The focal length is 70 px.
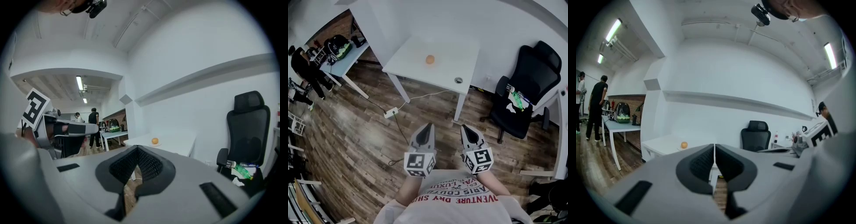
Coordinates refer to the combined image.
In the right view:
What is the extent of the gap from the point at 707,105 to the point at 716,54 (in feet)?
3.30

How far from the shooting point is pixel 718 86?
96.1 centimetres

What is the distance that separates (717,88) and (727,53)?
82.3cm

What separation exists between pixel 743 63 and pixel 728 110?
0.95 meters

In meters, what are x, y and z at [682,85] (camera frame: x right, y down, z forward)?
(-0.534, -0.423, 0.945)

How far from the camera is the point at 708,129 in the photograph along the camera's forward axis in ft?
3.42

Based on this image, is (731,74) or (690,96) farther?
(690,96)

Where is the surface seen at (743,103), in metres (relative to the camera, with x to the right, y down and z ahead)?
(0.493, -0.144, 1.117)

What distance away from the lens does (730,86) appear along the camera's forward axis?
96.7 centimetres

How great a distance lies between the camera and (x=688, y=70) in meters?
0.98

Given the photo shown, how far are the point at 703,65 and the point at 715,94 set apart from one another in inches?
22.67

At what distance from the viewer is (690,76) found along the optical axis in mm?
966

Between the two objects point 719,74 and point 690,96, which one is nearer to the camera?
point 719,74

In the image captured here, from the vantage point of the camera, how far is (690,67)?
38.78 inches

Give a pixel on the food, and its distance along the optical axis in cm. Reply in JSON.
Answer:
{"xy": [684, 145], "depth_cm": 60.1}

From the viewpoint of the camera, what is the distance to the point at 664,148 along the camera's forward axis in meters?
0.49

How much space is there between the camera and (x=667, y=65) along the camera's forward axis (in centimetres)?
87.4
